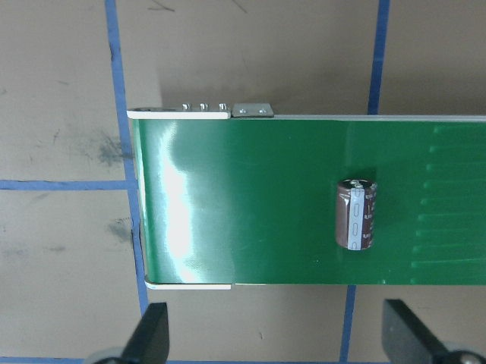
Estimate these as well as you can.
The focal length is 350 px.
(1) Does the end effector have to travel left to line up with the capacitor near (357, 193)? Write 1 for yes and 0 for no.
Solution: 0
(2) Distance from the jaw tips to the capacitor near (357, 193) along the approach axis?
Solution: 11.9 centimeters
